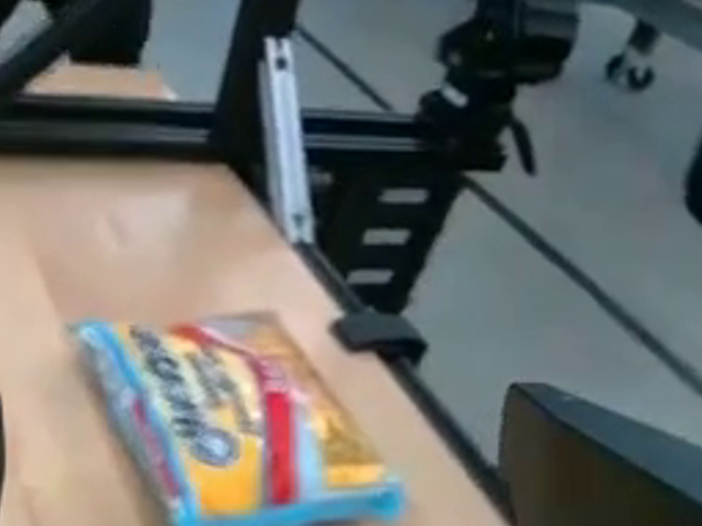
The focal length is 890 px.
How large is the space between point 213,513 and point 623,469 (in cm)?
30.0

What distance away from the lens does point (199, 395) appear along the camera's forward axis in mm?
402

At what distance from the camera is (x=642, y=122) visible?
399.7cm

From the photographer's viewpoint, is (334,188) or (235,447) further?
(334,188)

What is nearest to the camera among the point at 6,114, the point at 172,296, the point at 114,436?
the point at 114,436

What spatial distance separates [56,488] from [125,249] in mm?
209

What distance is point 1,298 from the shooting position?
47.3 cm

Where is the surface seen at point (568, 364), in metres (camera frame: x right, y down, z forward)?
(0.487, 0.238, 2.222)

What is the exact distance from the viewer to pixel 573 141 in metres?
3.54

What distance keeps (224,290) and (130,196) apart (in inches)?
4.51

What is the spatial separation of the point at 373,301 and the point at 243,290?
314 millimetres

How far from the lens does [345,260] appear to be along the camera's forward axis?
0.82 m

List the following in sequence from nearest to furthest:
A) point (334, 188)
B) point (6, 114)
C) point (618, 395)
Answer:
point (6, 114)
point (334, 188)
point (618, 395)

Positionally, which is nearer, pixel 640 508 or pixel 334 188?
pixel 640 508

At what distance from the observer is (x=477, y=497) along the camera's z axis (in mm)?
475

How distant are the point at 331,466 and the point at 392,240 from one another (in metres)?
0.44

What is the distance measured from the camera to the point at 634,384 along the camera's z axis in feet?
7.37

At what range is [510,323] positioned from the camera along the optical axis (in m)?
2.30

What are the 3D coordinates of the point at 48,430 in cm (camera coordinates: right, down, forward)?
(-14.4, 8.0, 40.6)

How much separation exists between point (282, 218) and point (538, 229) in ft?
7.40

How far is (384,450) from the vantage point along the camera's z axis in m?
0.48

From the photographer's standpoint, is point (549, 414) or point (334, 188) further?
point (334, 188)

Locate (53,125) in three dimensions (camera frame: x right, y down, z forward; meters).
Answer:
(-0.218, -0.101, 0.627)
